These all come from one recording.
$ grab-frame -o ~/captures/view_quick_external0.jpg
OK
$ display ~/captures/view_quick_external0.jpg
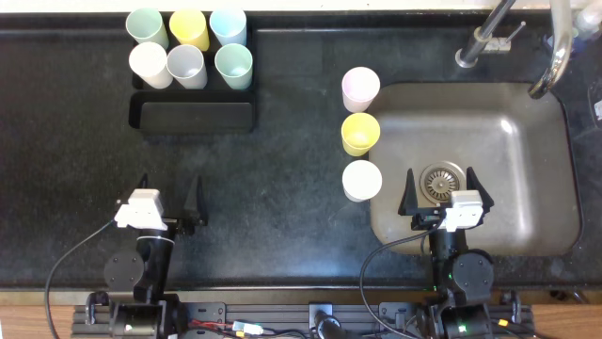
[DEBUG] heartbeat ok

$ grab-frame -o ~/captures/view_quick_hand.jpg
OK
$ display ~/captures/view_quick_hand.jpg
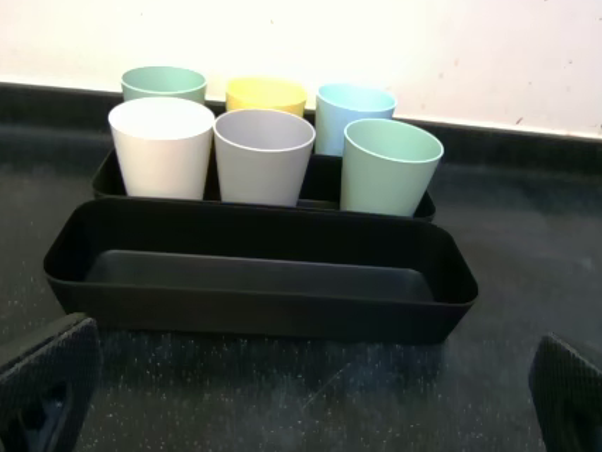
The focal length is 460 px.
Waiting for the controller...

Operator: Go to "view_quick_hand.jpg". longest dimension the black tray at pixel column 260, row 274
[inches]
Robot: close to 10.3 in
